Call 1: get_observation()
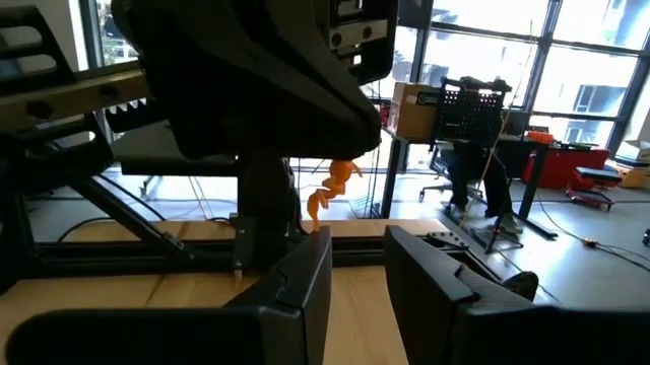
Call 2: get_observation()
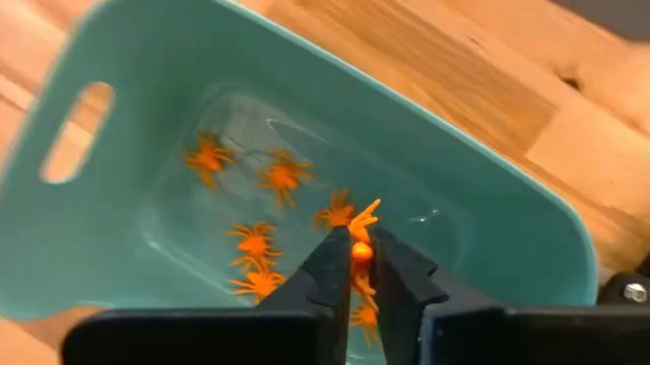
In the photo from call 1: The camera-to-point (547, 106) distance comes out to 3.961 metres.
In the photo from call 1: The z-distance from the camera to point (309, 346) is 0.063 metres.
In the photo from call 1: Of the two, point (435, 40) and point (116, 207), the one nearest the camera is point (116, 207).
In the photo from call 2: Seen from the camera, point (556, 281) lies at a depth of 0.122 metres.
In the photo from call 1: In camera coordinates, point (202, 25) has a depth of 0.104 metres.
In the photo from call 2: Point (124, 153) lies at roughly 0.161 metres from the camera.
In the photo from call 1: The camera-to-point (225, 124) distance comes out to 0.123 metres.
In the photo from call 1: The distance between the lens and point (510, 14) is 3.522 metres.
